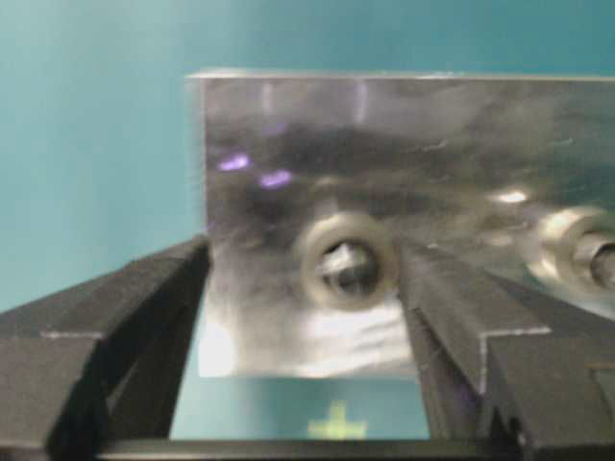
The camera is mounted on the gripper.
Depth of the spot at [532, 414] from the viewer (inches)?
About 3.1 in

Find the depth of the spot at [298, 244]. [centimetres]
About 19.9 cm

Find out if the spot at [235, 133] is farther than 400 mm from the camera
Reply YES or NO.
NO

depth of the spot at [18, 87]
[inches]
About 8.3 in

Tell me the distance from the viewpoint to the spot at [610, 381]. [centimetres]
About 7.9 cm

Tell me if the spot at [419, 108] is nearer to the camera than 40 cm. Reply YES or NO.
YES

